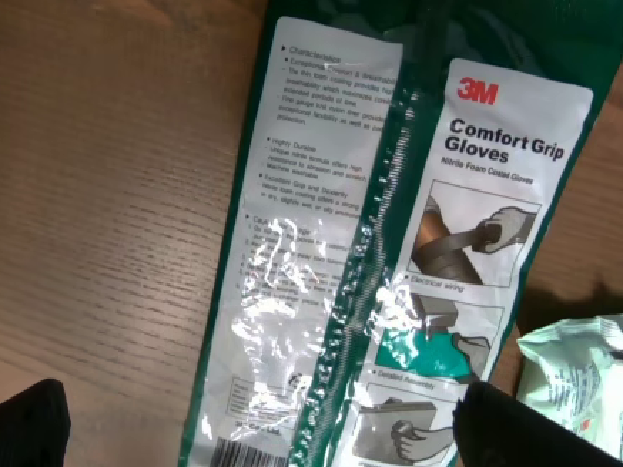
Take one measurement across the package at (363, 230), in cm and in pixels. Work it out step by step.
Physical size ≈ 13.0 cm
Opposite edges: (230, 205), (529, 263)
Size in the image = sqrt((529 - 230)^2 + (263 - 205)^2) = 305 px
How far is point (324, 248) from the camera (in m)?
0.20
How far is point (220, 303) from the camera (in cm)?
20.9
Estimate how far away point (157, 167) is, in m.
0.20
